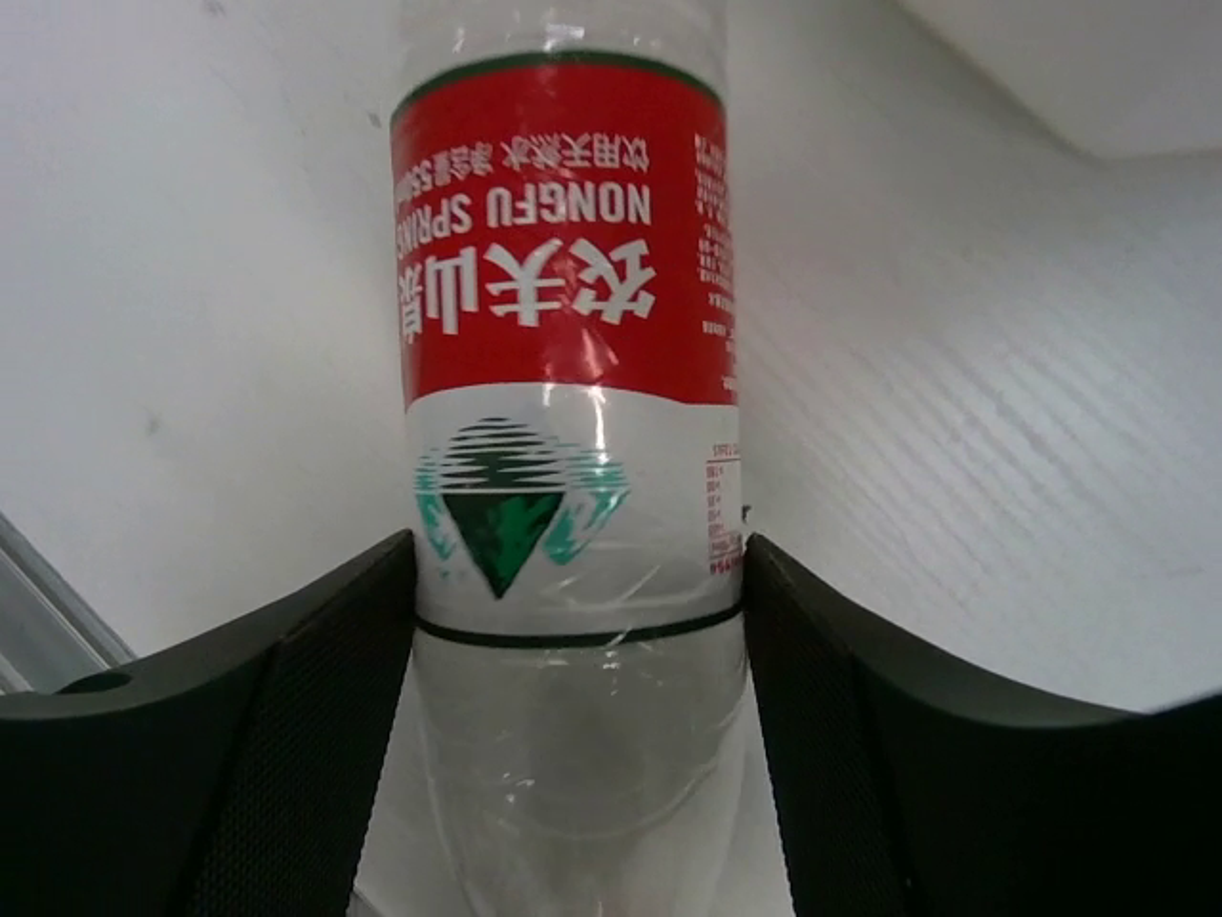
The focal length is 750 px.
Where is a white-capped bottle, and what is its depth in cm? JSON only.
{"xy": [558, 128], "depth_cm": 11.4}
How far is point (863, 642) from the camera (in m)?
0.09
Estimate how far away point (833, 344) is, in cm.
16.6
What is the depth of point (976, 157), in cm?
16.1
